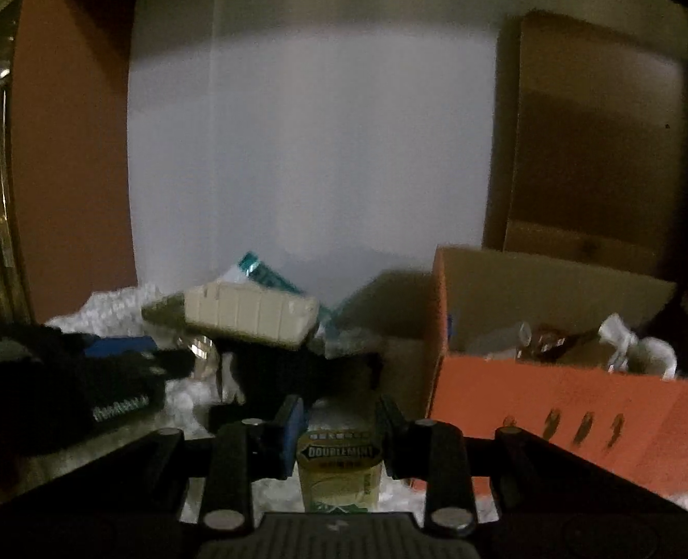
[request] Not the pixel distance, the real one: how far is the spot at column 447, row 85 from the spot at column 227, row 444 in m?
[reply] About 0.379 m
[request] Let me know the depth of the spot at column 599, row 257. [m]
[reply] About 0.343 m
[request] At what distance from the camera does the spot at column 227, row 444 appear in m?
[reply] About 0.079 m
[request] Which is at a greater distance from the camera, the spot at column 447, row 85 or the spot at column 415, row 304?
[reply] The spot at column 415, row 304
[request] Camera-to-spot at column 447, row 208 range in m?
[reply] About 0.388 m
